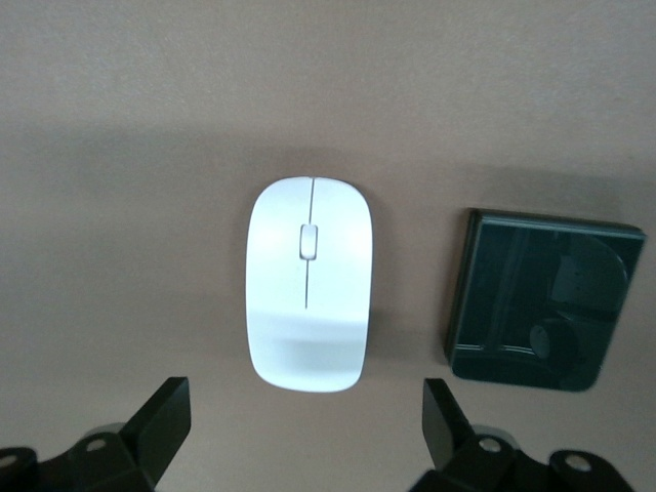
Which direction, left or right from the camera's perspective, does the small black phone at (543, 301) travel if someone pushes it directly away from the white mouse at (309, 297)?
right

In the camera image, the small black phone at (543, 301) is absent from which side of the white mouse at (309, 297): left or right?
left

